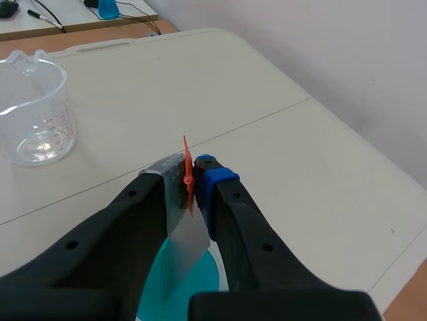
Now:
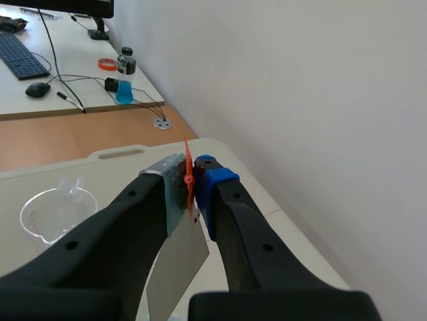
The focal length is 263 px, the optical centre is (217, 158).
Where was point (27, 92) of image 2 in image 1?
out of view
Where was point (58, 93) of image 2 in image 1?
[29, 11]
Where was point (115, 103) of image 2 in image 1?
[99, 19]
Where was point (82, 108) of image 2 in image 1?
[60, 26]
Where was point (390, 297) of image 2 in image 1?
out of view
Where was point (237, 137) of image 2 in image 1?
[247, 35]
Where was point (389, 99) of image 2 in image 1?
out of view
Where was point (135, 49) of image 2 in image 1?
out of view
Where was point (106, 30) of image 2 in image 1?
out of view
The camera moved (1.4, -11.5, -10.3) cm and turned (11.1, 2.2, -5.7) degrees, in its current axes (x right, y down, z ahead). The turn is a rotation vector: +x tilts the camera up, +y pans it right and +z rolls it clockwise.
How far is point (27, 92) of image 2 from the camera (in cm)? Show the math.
Same point in image 1: out of view, so can't triangulate
Depth ≈ 93.9 cm
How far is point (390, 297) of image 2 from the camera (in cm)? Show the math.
Same point in image 1: out of view, so can't triangulate
Depth ≈ 57.0 cm
